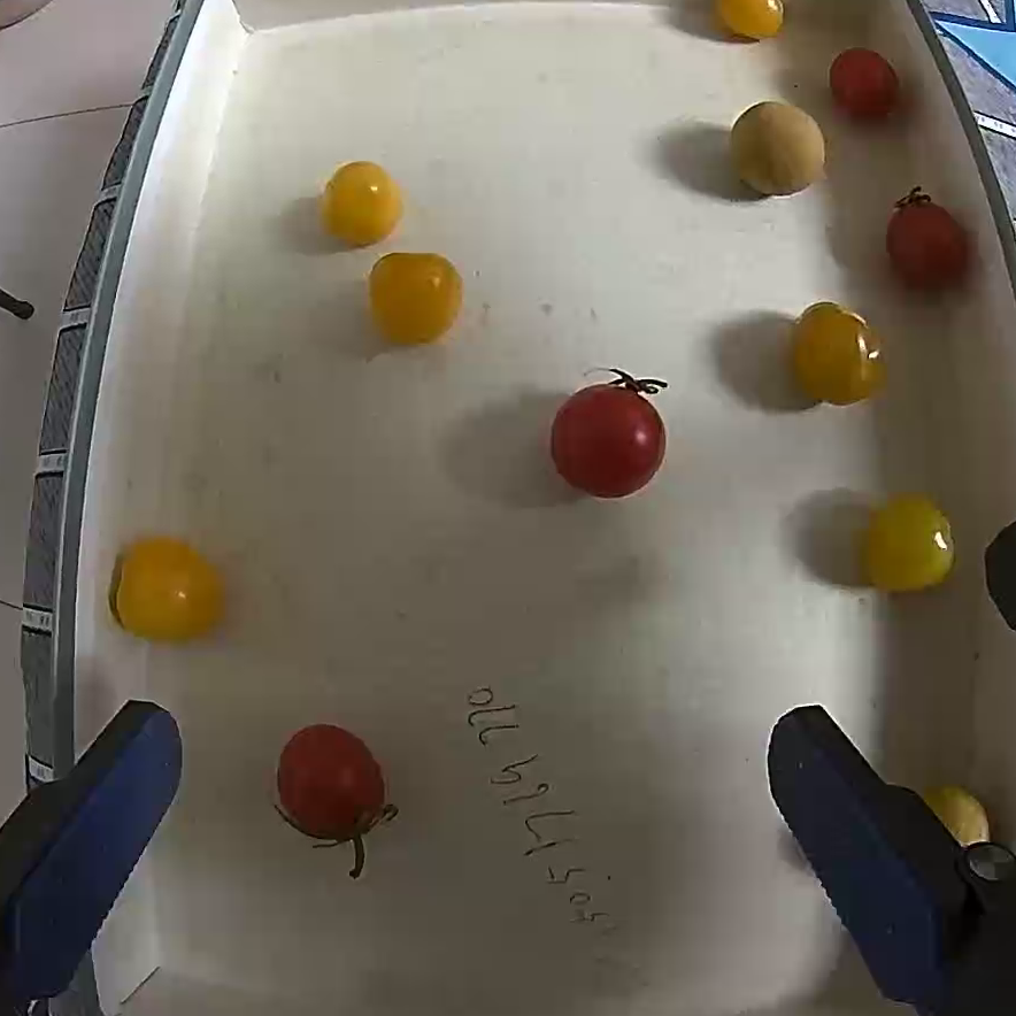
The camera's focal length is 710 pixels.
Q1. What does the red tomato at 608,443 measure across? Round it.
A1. 2 cm

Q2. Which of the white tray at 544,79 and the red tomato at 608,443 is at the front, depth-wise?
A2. the red tomato

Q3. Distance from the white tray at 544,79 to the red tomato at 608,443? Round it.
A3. 12 cm

